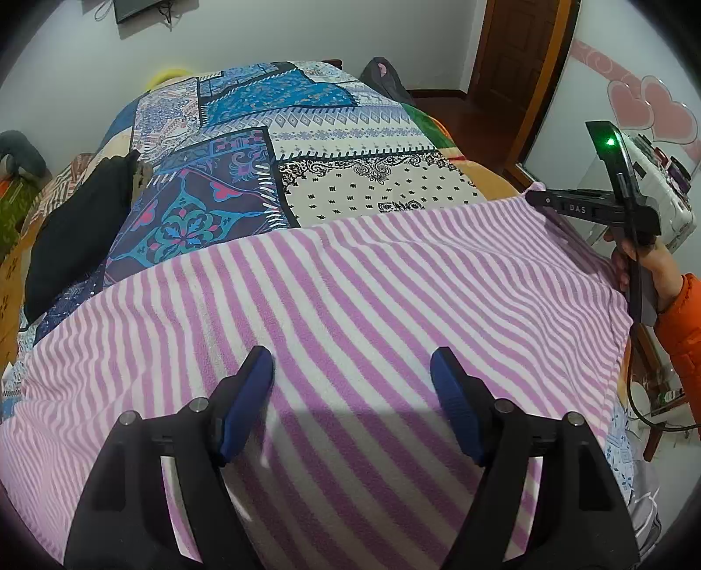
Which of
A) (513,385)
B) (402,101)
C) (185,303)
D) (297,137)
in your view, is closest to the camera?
(513,385)

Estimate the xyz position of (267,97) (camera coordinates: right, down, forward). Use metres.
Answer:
(-0.135, -0.301, 0.344)

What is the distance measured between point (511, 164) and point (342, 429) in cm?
141.4

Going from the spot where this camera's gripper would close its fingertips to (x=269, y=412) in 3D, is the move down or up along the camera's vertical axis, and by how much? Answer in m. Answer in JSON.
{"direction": "down", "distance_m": 0.020}

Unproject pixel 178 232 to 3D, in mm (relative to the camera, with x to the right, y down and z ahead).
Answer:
(-162, -49, 213)

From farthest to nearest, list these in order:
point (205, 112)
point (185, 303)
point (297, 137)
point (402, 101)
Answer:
point (402, 101)
point (205, 112)
point (297, 137)
point (185, 303)

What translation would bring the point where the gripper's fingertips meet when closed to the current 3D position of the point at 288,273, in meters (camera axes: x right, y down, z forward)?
(-0.035, -0.041, 0.019)

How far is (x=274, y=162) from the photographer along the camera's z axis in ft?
0.875

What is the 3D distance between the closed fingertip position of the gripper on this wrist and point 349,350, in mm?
10

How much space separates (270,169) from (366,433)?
10.40 inches

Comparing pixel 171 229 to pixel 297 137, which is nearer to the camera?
pixel 171 229

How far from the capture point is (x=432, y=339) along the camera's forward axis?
0.129m

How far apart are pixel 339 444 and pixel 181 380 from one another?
0.081m

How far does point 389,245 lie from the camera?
0.174 meters

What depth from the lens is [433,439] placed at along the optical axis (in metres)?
0.094

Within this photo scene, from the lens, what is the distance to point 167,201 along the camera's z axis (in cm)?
22.4

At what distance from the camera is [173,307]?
131 mm

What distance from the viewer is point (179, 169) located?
241 mm

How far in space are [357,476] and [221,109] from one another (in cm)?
56.9

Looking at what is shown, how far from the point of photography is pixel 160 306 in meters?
0.130

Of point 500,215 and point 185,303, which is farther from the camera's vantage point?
point 500,215

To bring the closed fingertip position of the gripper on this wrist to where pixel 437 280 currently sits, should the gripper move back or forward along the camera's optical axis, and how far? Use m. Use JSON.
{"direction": "forward", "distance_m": 0.029}

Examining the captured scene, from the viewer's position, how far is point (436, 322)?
0.137 meters

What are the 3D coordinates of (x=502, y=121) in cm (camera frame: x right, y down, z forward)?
(109.3, -117.4, 145.3)

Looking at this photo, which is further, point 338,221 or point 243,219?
point 243,219

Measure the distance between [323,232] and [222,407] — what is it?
0.421 feet

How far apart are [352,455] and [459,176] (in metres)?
0.326
